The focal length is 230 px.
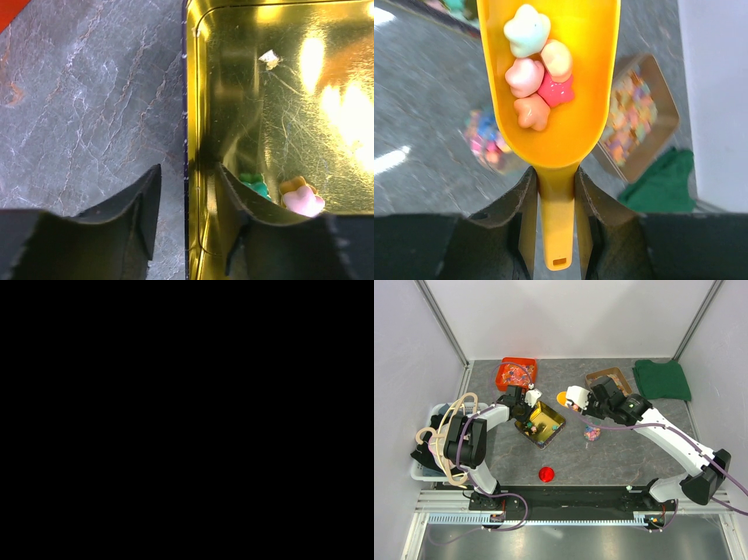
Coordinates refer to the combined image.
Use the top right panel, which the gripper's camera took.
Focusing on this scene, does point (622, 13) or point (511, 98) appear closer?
point (511, 98)

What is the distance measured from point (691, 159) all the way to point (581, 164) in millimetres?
329

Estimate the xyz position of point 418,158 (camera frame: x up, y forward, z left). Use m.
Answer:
(-0.025, 0.309, 0.193)

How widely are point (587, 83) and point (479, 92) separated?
0.25 m

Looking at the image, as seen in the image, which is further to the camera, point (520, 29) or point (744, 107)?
point (744, 107)

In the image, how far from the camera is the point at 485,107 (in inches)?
13.31

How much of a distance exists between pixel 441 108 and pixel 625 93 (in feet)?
1.07

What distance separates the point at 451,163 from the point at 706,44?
55.7cm

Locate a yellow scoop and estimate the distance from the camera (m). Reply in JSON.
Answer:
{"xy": [556, 111], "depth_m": 0.133}

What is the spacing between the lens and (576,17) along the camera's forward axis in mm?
110

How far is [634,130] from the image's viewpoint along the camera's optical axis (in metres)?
0.49

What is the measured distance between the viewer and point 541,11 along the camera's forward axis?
11.0 centimetres

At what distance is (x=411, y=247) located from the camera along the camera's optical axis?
0.101 ft

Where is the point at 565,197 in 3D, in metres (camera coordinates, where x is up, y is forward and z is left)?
(-0.034, 0.134, -0.003)

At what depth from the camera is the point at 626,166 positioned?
486 millimetres

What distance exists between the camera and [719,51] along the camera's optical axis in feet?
1.56

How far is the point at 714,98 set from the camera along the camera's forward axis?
0.53 meters

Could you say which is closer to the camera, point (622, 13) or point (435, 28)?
point (435, 28)
